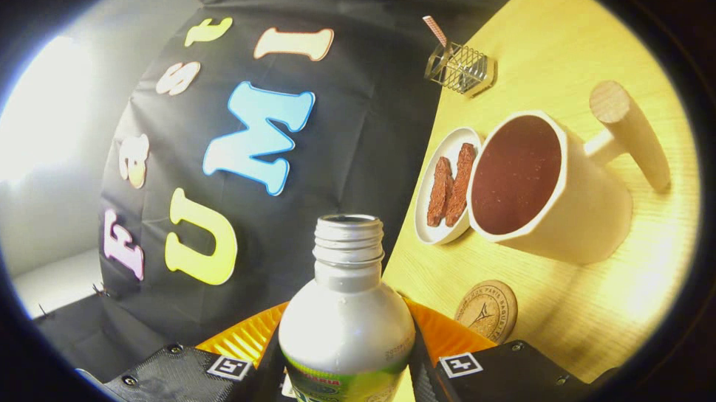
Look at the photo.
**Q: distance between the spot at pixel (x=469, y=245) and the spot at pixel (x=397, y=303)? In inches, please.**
9 inches

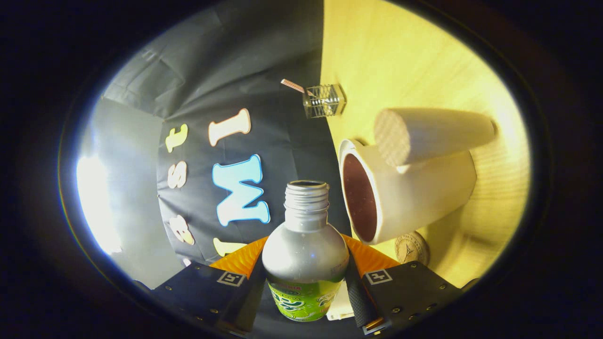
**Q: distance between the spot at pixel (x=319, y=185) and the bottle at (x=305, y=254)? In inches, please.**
2 inches

